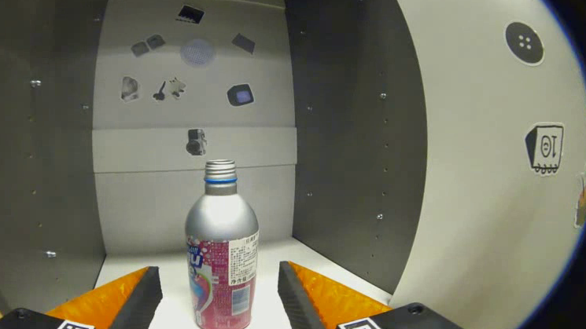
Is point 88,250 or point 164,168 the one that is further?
point 164,168

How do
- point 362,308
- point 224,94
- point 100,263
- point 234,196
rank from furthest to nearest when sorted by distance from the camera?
point 224,94, point 100,263, point 234,196, point 362,308

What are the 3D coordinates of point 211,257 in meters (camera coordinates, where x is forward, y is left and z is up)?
(0.180, 0.059, -0.084)

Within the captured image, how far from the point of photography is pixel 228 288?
19.0 centimetres

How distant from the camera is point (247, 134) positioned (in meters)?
0.448

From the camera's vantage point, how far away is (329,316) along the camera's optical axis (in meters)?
0.094

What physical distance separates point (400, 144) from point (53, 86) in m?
0.390

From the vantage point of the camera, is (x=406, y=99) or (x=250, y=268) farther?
(x=406, y=99)

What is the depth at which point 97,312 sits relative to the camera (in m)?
0.068

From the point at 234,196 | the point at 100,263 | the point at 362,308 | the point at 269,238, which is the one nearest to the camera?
the point at 362,308

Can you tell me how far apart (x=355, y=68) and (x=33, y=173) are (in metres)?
0.405

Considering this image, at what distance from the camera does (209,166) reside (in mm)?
196

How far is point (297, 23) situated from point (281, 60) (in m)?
0.095

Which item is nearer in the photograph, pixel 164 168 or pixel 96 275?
pixel 96 275

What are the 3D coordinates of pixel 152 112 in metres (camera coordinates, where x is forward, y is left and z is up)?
(0.367, 0.229, 0.099)

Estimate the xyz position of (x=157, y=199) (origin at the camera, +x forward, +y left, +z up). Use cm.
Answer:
(37.4, 22.0, -6.9)

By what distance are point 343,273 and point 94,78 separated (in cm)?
54.7

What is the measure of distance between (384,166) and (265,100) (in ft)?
0.872

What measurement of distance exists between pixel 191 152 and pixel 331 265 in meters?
0.320

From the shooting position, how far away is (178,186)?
39.1 centimetres

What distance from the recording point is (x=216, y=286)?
0.188 m

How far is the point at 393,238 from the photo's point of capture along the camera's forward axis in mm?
295

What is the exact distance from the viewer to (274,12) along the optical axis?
46.2cm
